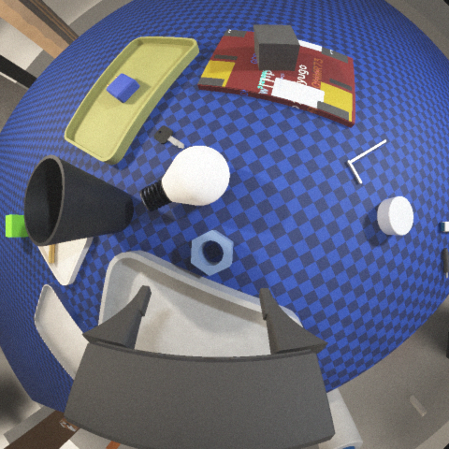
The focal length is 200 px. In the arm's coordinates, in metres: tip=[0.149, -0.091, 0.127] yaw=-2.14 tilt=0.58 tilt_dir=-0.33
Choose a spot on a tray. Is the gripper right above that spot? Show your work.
Tray: pixel (185, 310)
Spot straight below the gripper: (221, 269)
Offset right in the image ≈ -0.040 m
Offset up in the image ≈ -0.049 m
Image right, in the arm's axes = (cos(yaw), sin(yaw)) = (cos(-2.14), sin(-2.14)) = (-0.539, -0.842)
Image up, in the arm's axes = (-sin(yaw), cos(yaw)) = (0.842, -0.539)
Move = offset right * image right + offset up * image up = -0.040 * (-0.539, -0.842) + (-0.049) * (0.842, -0.539) = (-0.020, 0.060) m
Target = tip + move = (0.149, -0.091) + (-0.020, 0.060) = (0.129, -0.031) m
Length of the move = sqrt((-0.020)^2 + 0.060^2) = 0.063 m
Lined up (within 0.02 m)? 0.063 >= 0.02, so no
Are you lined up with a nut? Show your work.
Nut: pixel (201, 258)
Spot straight below the gripper: (221, 269)
Offset right in the image ≈ -0.017 m
Offset up in the image ≈ 0.014 m
Image right, in the arm's axes = (cos(yaw), sin(yaw)) = (cos(-2.14), sin(-2.14)) = (-0.539, -0.842)
Image up, in the arm's axes = (-sin(yaw), cos(yaw)) = (0.842, -0.539)
Move = offset right * image right + offset up * image up = -0.017 * (-0.539, -0.842) + 0.014 * (0.842, -0.539) = (0.021, 0.007) m
Target = tip + move = (0.149, -0.091) + (0.021, 0.007) = (0.170, -0.084) m
Length of the move = sqrt(0.021^2 + 0.007^2) = 0.022 m
Lined up (within 0.02 m)? 0.022 >= 0.02, so no
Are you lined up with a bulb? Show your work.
Bulb: pixel (190, 180)
Spot straight below the gripper: (221, 269)
Offset right in the image ≈ -0.017 m
Offset up in the image ≈ 0.083 m
Image right, in the arm's axes = (cos(yaw), sin(yaw)) = (cos(-2.14), sin(-2.14)) = (-0.539, -0.842)
Image up, in the arm's axes = (-sin(yaw), cos(yaw)) = (0.842, -0.539)
Move = offset right * image right + offset up * image up = -0.017 * (-0.539, -0.842) + 0.083 * (0.842, -0.539) = (0.079, -0.030) m
Target = tip + move = (0.149, -0.091) + (0.079, -0.030) = (0.228, -0.121) m
Length of the move = sqrt(0.079^2 + (-0.030)^2) = 0.085 m
Lined up (within 0.02 m)? 0.085 >= 0.02, so no
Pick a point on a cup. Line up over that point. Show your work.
Cup: pixel (79, 204)
Spot straight below the gripper: (221, 269)
Offset right in the image ≈ -0.097 m
Offset up in the image ≈ 0.061 m
Image right, in the arm's axes = (cos(yaw), sin(yaw)) = (cos(-2.14), sin(-2.14)) = (-0.539, -0.842)
Image up, in the arm's axes = (-sin(yaw), cos(yaw)) = (0.842, -0.539)
Move = offset right * image right + offset up * image up = -0.097 * (-0.539, -0.842) + 0.061 * (0.842, -0.539) = (0.104, 0.049) m
Target = tip + move = (0.149, -0.091) + (0.104, 0.049) = (0.253, -0.042) m
Length of the move = sqrt(0.104^2 + 0.049^2) = 0.115 m
Lined up to begin with (within 0.02 m)? 0.115 >= 0.02, so no
